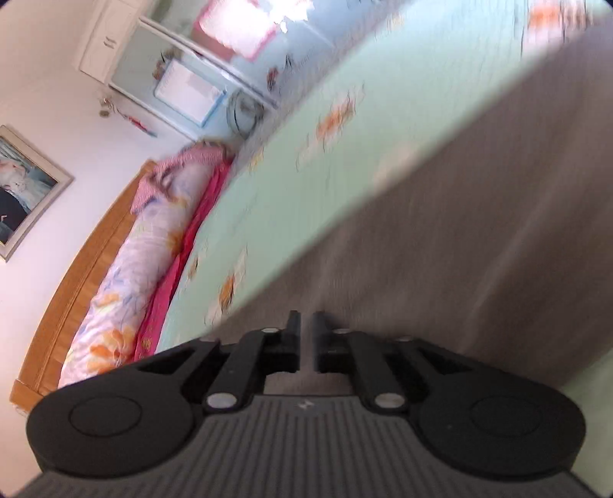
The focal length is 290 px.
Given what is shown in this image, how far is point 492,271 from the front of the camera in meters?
0.10

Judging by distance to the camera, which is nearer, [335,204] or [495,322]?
[495,322]

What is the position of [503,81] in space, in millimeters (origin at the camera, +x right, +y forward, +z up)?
(136, 138, 118)

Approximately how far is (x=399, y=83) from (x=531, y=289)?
297 mm

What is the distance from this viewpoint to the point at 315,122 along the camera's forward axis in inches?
20.50

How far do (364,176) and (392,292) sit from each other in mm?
144

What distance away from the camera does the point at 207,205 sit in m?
1.20

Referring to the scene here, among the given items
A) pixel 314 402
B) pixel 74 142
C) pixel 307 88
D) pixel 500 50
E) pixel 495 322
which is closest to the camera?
pixel 314 402

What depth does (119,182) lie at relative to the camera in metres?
1.50

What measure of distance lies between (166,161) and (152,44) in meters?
1.55

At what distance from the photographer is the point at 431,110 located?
0.20 meters

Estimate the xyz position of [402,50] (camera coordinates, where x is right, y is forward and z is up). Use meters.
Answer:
(0.143, 0.339, 0.306)

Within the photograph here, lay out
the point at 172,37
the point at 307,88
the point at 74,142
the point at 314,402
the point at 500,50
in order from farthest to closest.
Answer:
the point at 172,37 > the point at 74,142 > the point at 307,88 > the point at 500,50 > the point at 314,402

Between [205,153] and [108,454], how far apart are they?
4.805 ft

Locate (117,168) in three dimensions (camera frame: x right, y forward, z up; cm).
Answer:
(-126.8, 153.7, 54.8)

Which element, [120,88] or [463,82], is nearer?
[463,82]

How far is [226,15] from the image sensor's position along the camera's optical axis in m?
1.58

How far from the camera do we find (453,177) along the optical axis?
5.45 inches

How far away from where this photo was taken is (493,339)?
86mm

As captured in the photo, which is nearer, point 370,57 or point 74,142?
point 370,57

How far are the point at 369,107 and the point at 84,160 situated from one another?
1929mm

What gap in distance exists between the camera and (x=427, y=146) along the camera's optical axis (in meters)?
0.18

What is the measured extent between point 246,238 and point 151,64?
2.44 m
